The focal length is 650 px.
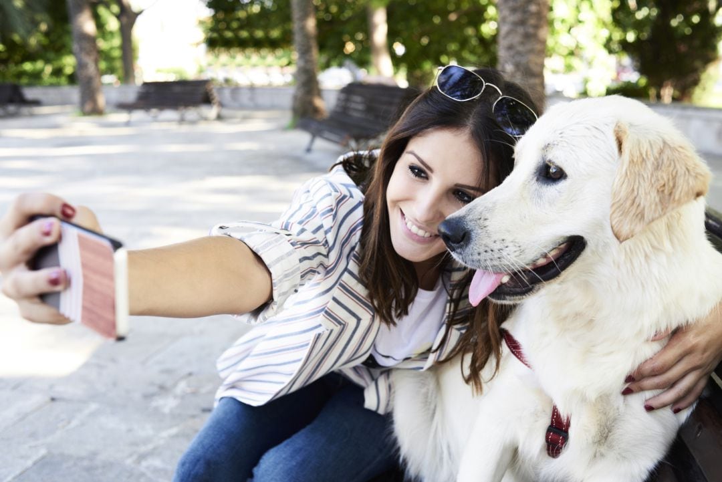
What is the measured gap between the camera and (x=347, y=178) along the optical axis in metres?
2.29

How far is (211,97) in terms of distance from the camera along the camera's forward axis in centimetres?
1609

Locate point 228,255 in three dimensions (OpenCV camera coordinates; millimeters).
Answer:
(-319, 35, 1555)

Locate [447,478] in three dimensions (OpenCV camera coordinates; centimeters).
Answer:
(32, 88, 239)

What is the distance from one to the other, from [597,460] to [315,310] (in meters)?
0.94

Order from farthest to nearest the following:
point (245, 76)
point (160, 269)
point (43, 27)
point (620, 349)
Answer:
point (245, 76)
point (43, 27)
point (620, 349)
point (160, 269)

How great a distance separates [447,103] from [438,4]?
15.6 metres

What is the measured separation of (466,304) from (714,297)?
0.79m

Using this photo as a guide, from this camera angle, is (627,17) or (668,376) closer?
(668,376)

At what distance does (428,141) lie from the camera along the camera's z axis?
6.58ft

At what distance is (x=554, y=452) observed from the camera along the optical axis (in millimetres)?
1816

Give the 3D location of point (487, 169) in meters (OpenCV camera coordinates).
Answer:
(0.39, -0.22, 2.00)

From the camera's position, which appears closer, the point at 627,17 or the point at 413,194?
the point at 413,194

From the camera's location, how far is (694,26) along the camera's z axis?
13.0m

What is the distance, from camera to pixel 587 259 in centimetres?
169

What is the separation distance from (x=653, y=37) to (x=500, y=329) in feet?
43.9

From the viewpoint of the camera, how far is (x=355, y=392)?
2502 mm

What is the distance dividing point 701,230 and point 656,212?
0.82 ft

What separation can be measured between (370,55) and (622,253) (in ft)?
55.4

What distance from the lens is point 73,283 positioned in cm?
102

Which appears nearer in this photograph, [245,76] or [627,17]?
[627,17]

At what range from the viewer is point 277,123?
14719 mm

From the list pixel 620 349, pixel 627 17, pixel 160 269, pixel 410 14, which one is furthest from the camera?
pixel 410 14
